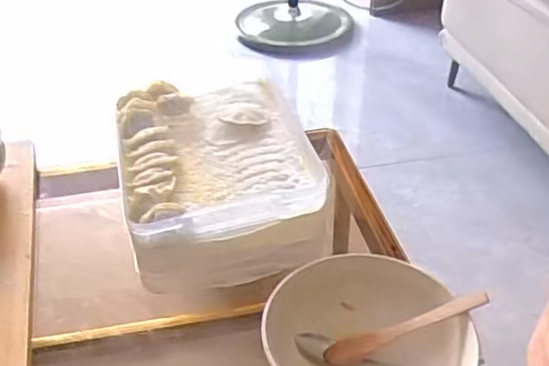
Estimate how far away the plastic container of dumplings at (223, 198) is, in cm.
74.3
